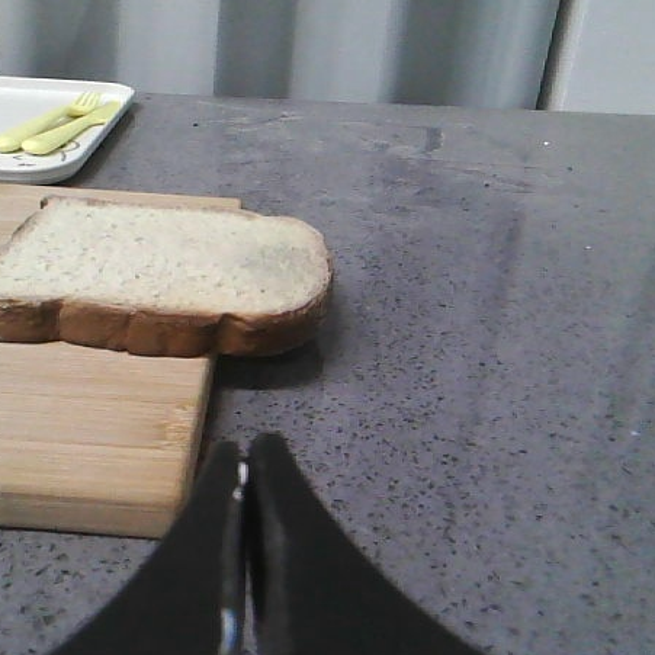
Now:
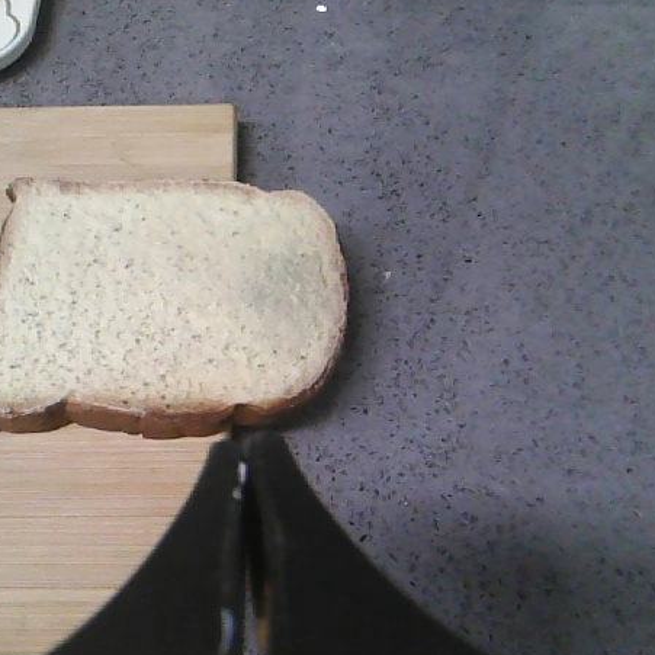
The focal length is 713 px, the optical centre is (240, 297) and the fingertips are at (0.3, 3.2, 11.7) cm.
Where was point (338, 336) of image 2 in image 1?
[322, 288]
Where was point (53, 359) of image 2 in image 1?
[56, 279]
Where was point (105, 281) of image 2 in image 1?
[114, 245]
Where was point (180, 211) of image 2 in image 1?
[188, 219]
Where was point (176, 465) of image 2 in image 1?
[156, 371]
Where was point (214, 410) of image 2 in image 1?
[201, 315]
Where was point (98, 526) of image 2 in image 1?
[65, 402]
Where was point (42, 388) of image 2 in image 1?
[42, 292]
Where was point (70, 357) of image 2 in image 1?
[72, 279]
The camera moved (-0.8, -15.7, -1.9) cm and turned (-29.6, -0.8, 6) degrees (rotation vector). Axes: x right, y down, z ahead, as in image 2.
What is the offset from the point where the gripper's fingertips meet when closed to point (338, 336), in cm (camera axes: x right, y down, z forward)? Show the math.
Match in image 1: (322, 288)
Lens distortion: small
Without the rotation = (322, 288) rotated by (29.6, 0.8, -6) degrees = (323, -131)
Disparity in y = -131 - 336 = -467 px
Pixels from centre = -131 - 297 = -428 px
Depth = (focal length · move down - pixels from centre · move ahead) / disparity = (713 · (-15.7) - (-428) · (-1.9)) / (-467) = (-11194.1 - 813.2) / (-467) = -12007.3 / (-467) = 25.7 cm
Right of the camera = (x - centre x) · depth / focal length = (338 - 240) · 25.7 / 713 = 3.5 cm
Down from the camera = (y - centre y) · depth / focal length = (336 - 297) · 25.7 / 713 = 1.4 cm
Offset = (right, down, depth) - fingertips = (3.5, 1.4, 25.7) - (0.3, 3.2, 11.7) = (3.2, -1.8, 14.0) cm
Would the fingertips close on that exact spot? no
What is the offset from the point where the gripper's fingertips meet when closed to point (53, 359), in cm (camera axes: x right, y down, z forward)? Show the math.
Match in image 1: (56, 279)
Lens distortion: small
Without the rotation = (56, 279) rotated by (29.6, 0.8, -6) degrees = (16, -106)
Disparity in y = -106 - 359 = -465 px
Pixels from centre = -106 - 297 = -403 px
Depth = (focal length · move down - pixels from centre · move ahead) / disparity = (713 · (-15.7) - (-403) · (-1.9)) / (-465) = (-11194.1 - 765.7) / (-465) = -11959.8 / (-465) = 25.7 cm
Right of the camera = (x - centre x) · depth / focal length = (53 - 240) · 25.7 / 713 = -6.7 cm
Down from the camera = (y - centre y) · depth / focal length = (359 - 297) · 25.7 / 713 = 2.2 cm
Offset = (right, down, depth) - fingertips = (-6.7, 2.2, 25.7) - (0.3, 3.2, 11.7) = (-7.0, -1.0, 14.0) cm
Would the fingertips close on that exact spot? no
